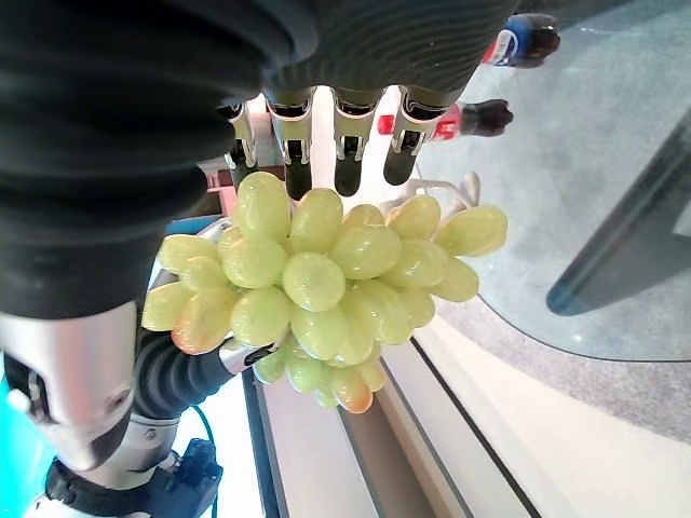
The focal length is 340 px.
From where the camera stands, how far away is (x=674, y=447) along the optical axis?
78.9 centimetres

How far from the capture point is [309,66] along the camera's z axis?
0.080 meters

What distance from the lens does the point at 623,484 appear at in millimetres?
918

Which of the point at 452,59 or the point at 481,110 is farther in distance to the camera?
the point at 481,110

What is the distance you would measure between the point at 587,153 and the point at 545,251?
0.532ft

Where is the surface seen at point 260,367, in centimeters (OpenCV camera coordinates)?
(-3.7, 5.0, 18.3)

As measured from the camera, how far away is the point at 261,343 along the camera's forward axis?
0.114 meters

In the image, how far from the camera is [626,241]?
46.2 centimetres

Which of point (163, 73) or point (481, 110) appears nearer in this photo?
point (163, 73)

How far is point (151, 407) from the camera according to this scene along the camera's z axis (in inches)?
6.79

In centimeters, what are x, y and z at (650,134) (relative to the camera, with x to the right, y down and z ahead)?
(39.0, -17.0, 41.2)

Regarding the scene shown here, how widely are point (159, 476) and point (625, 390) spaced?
1106mm

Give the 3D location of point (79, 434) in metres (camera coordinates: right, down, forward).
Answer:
(-0.076, 0.049, 0.104)

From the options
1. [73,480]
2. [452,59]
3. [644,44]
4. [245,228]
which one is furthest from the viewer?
[644,44]

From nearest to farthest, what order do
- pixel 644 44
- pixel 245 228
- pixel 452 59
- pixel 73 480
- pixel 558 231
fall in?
1. pixel 452 59
2. pixel 245 228
3. pixel 73 480
4. pixel 644 44
5. pixel 558 231

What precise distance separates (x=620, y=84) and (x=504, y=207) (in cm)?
23.8

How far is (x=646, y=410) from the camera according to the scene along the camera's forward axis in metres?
0.838

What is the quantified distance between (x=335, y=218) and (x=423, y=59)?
5.4 centimetres

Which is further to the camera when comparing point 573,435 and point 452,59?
point 573,435

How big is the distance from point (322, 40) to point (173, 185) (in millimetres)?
43

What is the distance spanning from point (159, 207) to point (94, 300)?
0.024 metres

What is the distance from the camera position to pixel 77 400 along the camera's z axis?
3.45 inches

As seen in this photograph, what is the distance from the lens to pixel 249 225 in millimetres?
115
